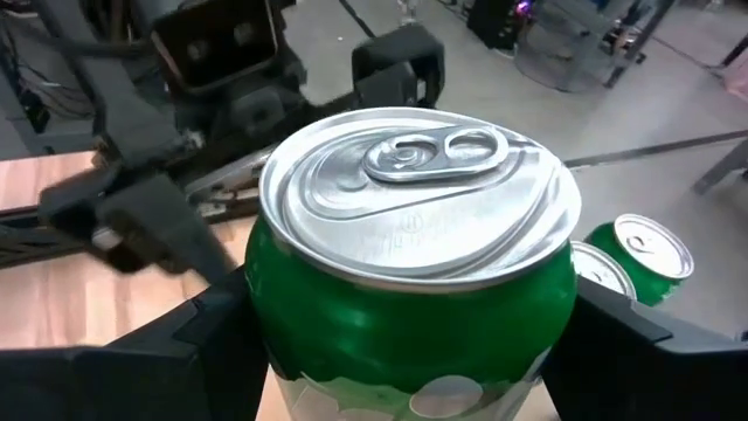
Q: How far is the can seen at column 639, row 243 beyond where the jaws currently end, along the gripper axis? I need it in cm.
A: 13.5
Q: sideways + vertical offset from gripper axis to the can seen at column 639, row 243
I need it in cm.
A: 17.0 to the right, then 5.7 down
